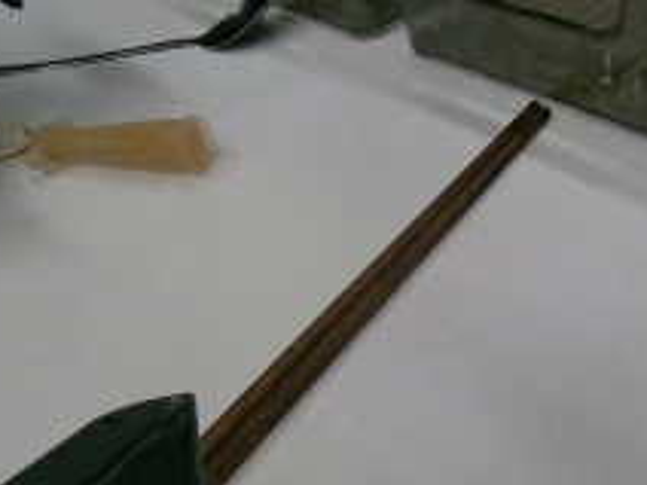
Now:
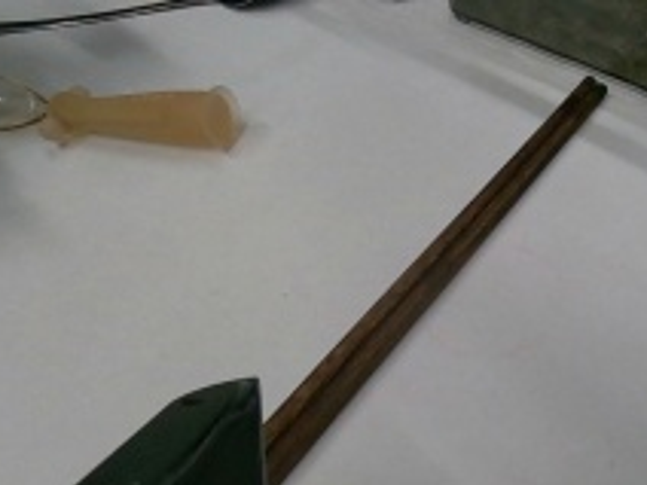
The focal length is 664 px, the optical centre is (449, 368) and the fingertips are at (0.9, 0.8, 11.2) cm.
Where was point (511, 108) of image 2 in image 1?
[463, 130]
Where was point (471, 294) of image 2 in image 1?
[422, 292]
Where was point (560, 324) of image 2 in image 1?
[502, 317]
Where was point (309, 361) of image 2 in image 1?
[271, 355]
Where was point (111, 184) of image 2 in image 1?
[92, 206]
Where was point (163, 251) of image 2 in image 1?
[139, 264]
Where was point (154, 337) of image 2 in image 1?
[128, 339]
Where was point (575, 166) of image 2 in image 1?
[520, 178]
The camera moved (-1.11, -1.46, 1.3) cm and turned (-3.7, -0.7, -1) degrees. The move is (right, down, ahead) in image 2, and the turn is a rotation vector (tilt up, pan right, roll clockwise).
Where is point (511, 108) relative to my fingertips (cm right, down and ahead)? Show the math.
Match in image 1: (463, 130)
Lens distortion: small
Corrected for the turn = (463, 130) rotated by (3.7, 0.7, 1) degrees = (476, 81)
Parallax in x = 476 - 511 = -35 px
Pixels from centre = 476 - 449 = 27 px
Depth = (focal length · move right - pixels from centre · move ahead) / parallax = (664 · (-1.11) - 27 · 1.3) / (-35) = (-737.04 - 35.1) / (-35) = -772.14 / (-35) = 22.1 cm
Right of the camera = (x - centre x) · depth / focal length = (511 - 449) · 22.1 / 664 = 2.1 cm
Down from the camera = (y - centre y) · depth / focal length = (108 - 368) · 22.1 / 664 = -8.7 cm
From the fingertips = (right, down, depth) - fingertips = (2.1, -8.7, 22.1) - (0.9, 0.8, 11.2) = (1.2, -9.5, 10.9) cm
Is that point where the fingertips would close? no
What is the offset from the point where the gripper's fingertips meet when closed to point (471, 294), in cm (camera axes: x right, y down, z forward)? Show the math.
Match in image 1: (422, 292)
Lens distortion: small
Corrected for the turn = (422, 292) rotated by (3.7, 0.7, 1) degrees = (432, 248)
Parallax in y = 248 - 294 = -46 px
Pixels from centre = 248 - 368 = -120 px
Depth = (focal length · move down - pixels from centre · move ahead) / parallax = (664 · (-1.46) - (-120) · 1.3) / (-46) = (-969.44 - (-156)) / (-46) = -813.44 / (-46) = 17.7 cm
Right of the camera = (x - centre x) · depth / focal length = (471 - 449) · 17.7 / 664 = 0.6 cm
Down from the camera = (y - centre y) · depth / focal length = (294 - 368) · 17.7 / 664 = -2.0 cm
From the fingertips = (right, down, depth) - fingertips = (0.6, -2.0, 17.7) - (0.9, 0.8, 11.2) = (-0.3, -2.8, 6.5) cm
Is that point where the fingertips would close? no
